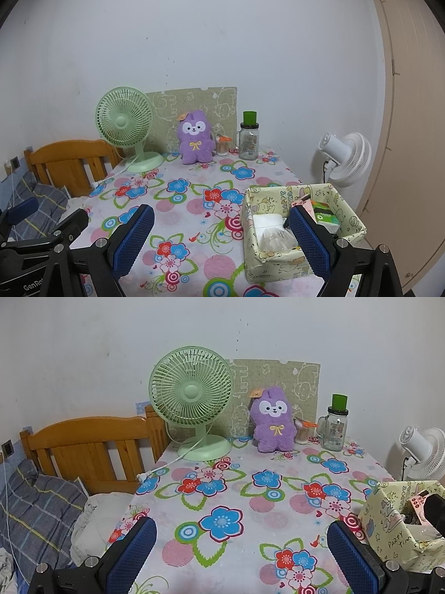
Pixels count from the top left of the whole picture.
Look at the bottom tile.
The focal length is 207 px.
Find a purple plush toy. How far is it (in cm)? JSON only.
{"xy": [273, 423], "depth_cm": 62.2}
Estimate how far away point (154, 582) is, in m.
0.252
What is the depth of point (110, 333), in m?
0.548
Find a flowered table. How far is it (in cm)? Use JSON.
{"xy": [255, 520], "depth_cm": 38.0}
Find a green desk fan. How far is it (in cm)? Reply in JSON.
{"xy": [193, 413], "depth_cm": 49.9}
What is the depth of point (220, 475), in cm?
52.9
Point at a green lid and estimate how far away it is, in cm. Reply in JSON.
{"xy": [339, 403], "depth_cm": 58.5}
